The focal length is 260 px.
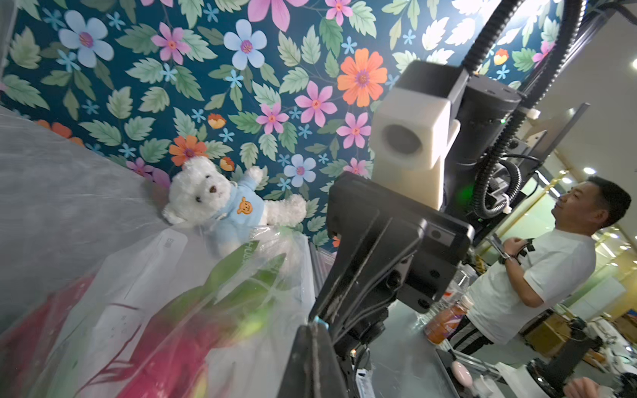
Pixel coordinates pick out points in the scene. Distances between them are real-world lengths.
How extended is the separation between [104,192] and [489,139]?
595mm

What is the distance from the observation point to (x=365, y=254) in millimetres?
149

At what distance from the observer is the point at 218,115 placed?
60.3cm

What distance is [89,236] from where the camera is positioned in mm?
392

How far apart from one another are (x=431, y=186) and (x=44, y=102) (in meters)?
0.769

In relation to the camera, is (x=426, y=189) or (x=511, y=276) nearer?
(x=426, y=189)

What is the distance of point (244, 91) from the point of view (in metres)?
0.589

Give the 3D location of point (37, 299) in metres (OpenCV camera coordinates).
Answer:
(-0.328, 0.109, 0.297)

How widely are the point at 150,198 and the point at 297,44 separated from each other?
446mm

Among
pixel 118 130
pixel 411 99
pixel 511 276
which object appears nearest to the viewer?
pixel 411 99

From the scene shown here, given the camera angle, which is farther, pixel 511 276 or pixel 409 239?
pixel 511 276

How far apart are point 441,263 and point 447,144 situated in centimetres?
7.2

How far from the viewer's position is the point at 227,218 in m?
0.545

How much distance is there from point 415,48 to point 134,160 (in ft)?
2.385

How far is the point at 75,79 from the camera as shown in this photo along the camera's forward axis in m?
0.519

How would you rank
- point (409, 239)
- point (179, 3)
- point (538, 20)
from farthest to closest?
point (538, 20)
point (179, 3)
point (409, 239)

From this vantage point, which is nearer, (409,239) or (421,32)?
(409,239)

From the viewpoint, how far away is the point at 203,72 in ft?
1.824

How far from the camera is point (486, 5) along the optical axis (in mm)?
594

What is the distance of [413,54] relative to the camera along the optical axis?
61.7cm

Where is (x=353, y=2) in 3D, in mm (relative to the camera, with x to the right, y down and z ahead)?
(76, -401, 545)

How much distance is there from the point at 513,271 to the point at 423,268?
53.28 inches

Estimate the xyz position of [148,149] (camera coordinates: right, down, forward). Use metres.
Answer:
(-0.410, -0.113, 0.609)
